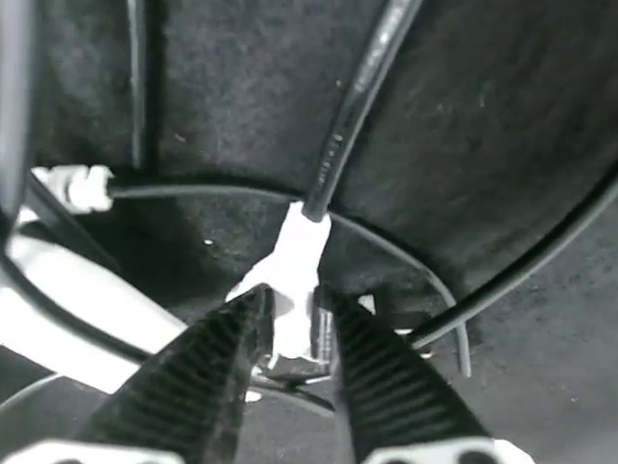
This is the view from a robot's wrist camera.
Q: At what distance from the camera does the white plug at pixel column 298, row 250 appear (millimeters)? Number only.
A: 119
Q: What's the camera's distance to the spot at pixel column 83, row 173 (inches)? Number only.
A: 3.9
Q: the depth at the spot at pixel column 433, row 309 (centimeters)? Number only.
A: 14.4
